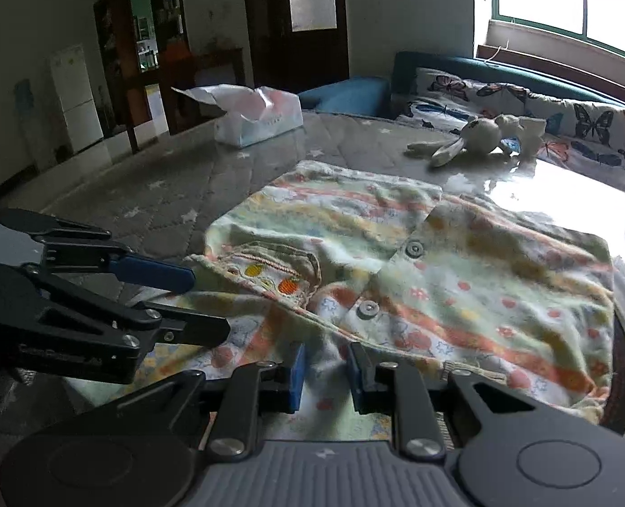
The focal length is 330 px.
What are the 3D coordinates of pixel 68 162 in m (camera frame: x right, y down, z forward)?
(-3.075, -1.182, 3.261)

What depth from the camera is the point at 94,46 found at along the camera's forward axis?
3119 mm

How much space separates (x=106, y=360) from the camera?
0.101 metres

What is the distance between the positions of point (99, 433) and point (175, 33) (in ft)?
12.273

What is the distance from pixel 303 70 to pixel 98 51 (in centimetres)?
331.4

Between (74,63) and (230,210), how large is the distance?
14.705 ft

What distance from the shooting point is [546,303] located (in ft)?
0.621

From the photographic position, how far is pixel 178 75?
215.3 centimetres

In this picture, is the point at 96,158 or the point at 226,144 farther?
the point at 96,158

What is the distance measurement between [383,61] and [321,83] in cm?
62.2

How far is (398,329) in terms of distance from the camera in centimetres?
18.8

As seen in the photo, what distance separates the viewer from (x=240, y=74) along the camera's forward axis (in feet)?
7.741

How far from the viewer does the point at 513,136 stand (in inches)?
15.24

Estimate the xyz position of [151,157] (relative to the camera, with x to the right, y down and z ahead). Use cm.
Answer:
(-26.9, -16.2, 49.7)

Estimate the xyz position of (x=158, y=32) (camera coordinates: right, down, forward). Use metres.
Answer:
(-1.626, -2.327, 2.658)

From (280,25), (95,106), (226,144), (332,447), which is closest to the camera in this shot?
(332,447)

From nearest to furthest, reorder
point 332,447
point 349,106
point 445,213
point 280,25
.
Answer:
point 332,447 → point 445,213 → point 349,106 → point 280,25

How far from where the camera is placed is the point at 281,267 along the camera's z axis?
9.37 inches

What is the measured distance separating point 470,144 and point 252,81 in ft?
7.938

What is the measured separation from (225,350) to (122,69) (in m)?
4.693

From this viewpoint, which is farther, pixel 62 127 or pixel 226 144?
pixel 62 127

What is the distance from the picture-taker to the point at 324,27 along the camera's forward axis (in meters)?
2.092

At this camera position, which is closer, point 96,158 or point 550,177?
point 550,177
